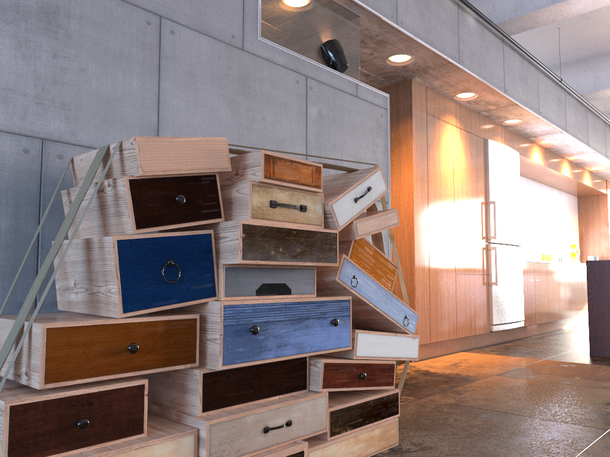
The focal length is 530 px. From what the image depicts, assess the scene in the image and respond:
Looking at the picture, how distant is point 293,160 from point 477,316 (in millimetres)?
4424

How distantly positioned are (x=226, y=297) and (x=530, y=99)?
537 centimetres

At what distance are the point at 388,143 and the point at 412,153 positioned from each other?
1.23 m

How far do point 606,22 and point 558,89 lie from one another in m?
0.93

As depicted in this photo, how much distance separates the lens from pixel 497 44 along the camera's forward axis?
5.47 meters

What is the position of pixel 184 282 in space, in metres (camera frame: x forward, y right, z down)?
(1.75, -0.47, 0.14)

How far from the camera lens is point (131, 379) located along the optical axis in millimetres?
1634

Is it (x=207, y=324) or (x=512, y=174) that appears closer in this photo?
(x=207, y=324)

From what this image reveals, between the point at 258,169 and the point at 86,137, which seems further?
the point at 86,137

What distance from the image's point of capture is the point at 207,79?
2.69m

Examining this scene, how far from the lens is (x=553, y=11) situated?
5320 mm

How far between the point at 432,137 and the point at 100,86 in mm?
3705

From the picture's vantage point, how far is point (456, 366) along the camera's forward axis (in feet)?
15.4

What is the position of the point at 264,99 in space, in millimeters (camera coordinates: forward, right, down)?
(2979, -358, -797)

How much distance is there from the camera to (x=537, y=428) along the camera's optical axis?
2.73 m

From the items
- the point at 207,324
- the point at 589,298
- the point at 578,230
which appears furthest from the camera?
the point at 578,230

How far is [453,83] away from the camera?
205 inches

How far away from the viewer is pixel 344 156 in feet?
11.4

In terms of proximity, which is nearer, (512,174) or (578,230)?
(512,174)

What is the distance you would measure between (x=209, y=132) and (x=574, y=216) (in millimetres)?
9547

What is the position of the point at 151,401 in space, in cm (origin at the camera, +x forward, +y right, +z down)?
(194, -65, 60)

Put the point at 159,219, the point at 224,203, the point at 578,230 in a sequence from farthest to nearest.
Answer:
the point at 578,230 > the point at 224,203 > the point at 159,219

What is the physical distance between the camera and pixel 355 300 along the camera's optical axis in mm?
2397
